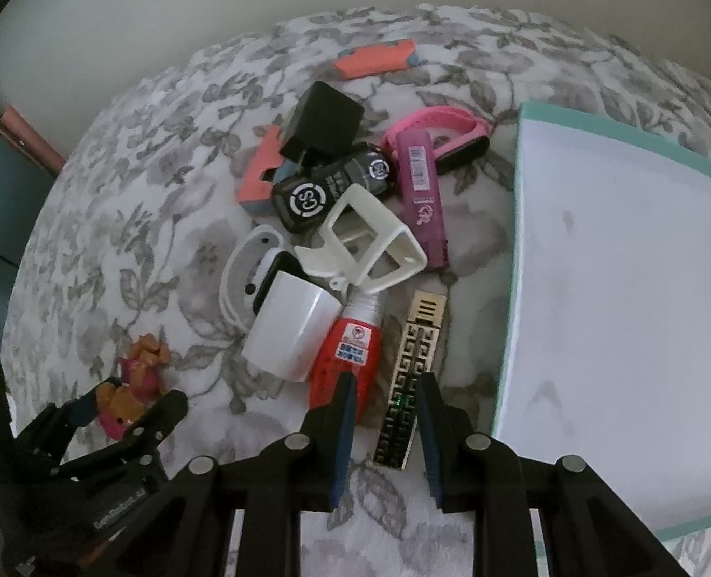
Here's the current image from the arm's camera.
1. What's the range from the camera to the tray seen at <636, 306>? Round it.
About 5 inches
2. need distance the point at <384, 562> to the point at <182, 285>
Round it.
About 9 inches
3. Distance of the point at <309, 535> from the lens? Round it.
About 5 inches
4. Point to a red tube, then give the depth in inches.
<343, 358>, 6 inches
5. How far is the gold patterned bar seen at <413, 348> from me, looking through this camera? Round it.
About 5 inches
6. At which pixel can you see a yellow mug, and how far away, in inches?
This image doesn't seem to have a yellow mug in it.
